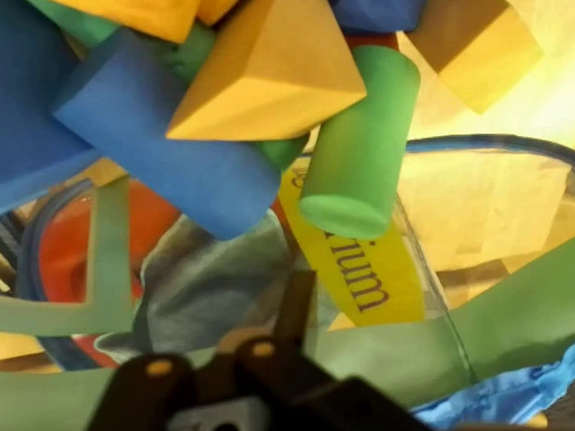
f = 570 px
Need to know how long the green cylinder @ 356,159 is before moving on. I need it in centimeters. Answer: 8.2 centimeters
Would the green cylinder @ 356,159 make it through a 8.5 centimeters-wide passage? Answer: yes
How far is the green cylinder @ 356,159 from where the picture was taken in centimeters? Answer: 22.3 centimeters
